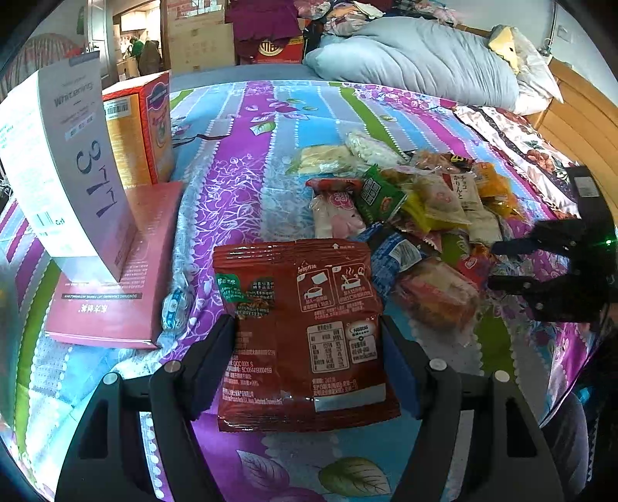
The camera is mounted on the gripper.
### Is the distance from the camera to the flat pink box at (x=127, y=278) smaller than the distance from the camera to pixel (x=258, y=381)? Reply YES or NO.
NO

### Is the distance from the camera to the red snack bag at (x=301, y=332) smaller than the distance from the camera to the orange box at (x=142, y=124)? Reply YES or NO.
YES

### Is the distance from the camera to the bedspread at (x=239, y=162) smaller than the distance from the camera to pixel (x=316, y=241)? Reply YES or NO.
NO

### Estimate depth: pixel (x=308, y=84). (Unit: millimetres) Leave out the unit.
553

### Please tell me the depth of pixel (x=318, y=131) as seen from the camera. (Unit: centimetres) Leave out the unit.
36

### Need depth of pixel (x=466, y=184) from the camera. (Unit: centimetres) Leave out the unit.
25

